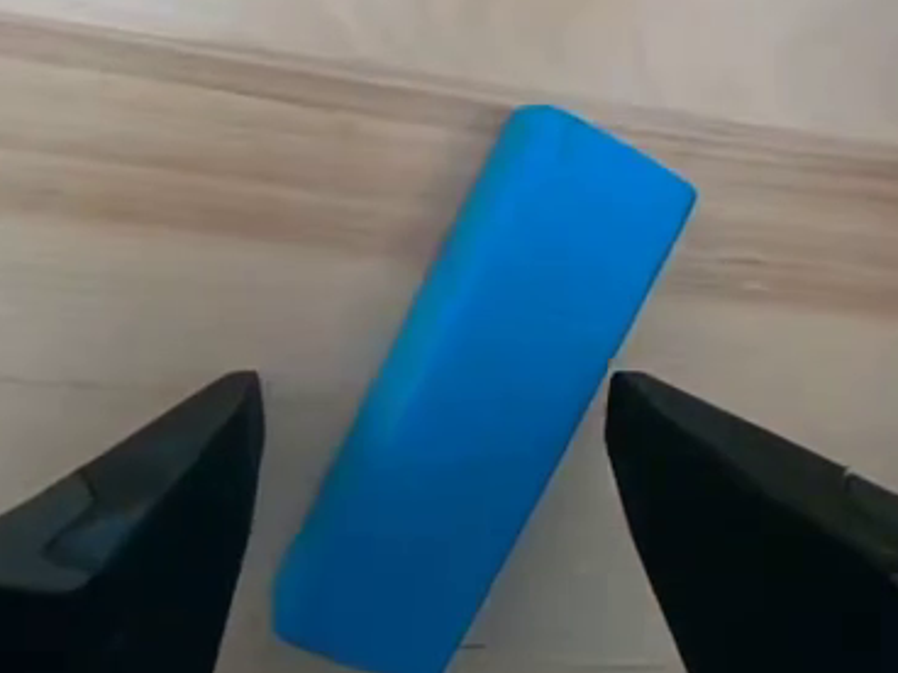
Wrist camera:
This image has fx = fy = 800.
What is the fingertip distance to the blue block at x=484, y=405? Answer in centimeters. Distance is 0.8 centimeters.
